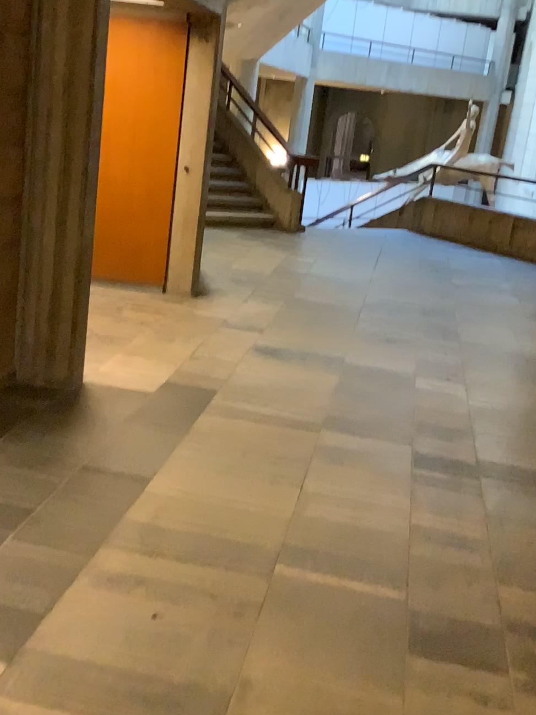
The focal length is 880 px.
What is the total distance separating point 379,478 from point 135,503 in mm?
1129

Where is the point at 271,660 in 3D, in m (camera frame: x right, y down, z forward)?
(0.01, 0.86, 2.57)

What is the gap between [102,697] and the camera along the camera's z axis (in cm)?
231

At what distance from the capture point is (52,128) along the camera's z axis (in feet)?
13.5

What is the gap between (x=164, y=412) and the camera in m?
4.34

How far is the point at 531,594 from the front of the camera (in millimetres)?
3114

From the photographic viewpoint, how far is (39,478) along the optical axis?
347 centimetres

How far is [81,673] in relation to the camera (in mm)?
2392

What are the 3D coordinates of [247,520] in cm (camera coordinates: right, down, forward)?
(-8, 62, 339)

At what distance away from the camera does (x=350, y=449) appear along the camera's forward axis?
13.8 ft

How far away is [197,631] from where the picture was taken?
2.65m

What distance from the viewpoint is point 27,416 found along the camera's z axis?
406 centimetres

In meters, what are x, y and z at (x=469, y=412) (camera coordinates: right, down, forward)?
(1.11, 0.30, 4.92)

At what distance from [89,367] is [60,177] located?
3.79ft
